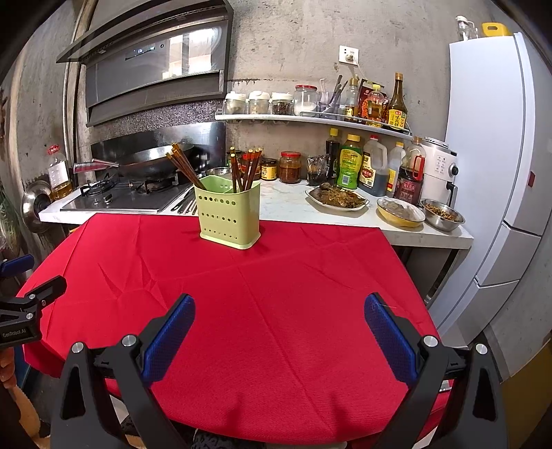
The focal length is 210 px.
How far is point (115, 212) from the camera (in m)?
0.594
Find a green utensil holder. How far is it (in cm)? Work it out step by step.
Pixel: (228, 217)
Endpoints: (197, 212), (259, 212)
Span in the image = 259 - 197 = 62 px
True span ≈ 14.3 cm
Distance = focal length · true span / span in the image = 210 · 14.3 / 62 = 48.4 cm
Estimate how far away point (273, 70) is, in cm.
70.3
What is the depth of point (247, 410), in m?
0.192
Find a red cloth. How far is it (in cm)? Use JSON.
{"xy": [280, 357], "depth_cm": 26.1}
